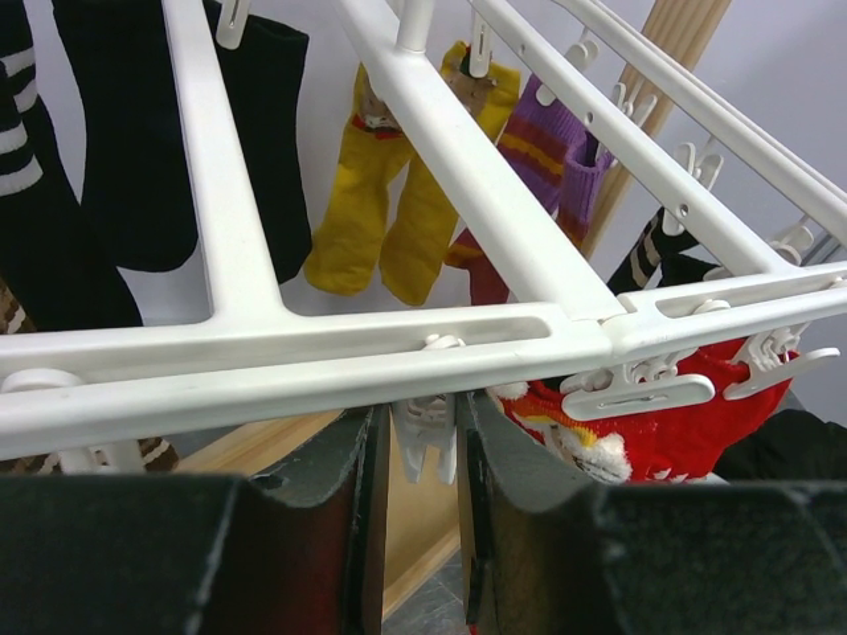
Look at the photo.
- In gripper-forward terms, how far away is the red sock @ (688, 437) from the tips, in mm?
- 35 mm
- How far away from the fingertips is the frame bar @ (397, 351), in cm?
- 3.9 cm
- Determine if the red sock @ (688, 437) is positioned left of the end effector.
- no
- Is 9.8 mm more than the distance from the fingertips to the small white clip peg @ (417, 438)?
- no
